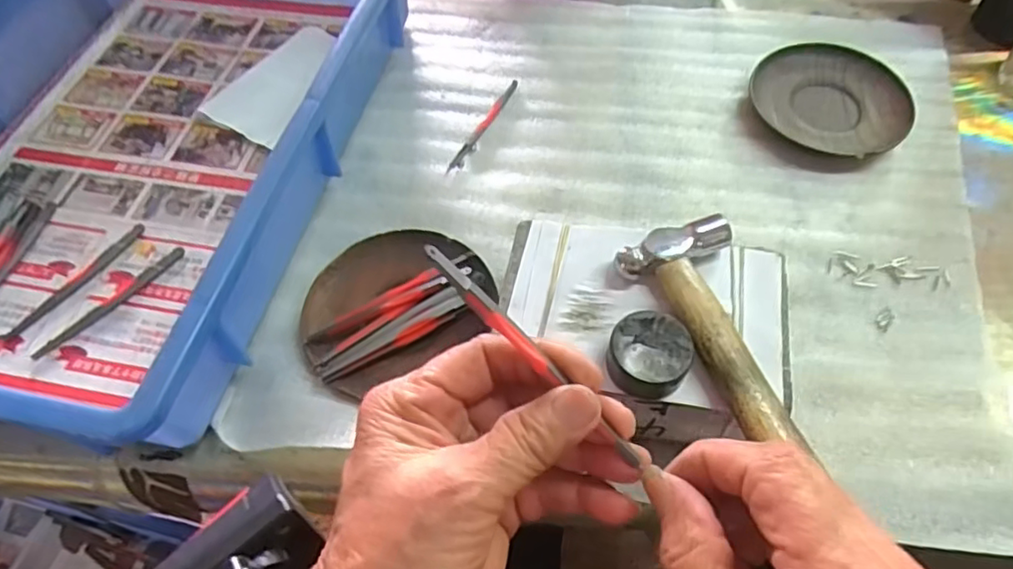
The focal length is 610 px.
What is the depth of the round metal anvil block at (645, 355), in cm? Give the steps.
Edge pixels: (650, 310), (650, 400)
Actual size across the line of sight ≈ 4.3 cm
Size in the image = 400 − 310 = 90 px
Distance = focal length × actual size / size in the image = 610 × 4.3 / 90 = 29.1 cm
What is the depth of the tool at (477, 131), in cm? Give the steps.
Edge pixels: (515, 79), (452, 171)
Actual size across the line of sight ≈ 8.4 cm
Size in the image = √((515 − 452)² + (171 − 79)²) = 112 px
Distance = focal length × actual size / size in the image = 610 × 8.4 / 112 = 45.8 cm
